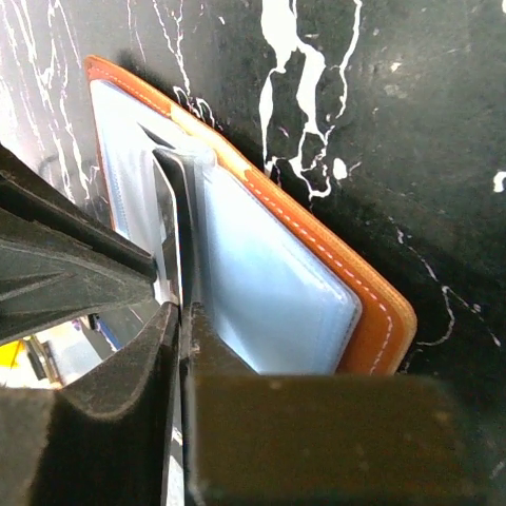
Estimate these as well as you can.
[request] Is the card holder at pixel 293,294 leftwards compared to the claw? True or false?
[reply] false
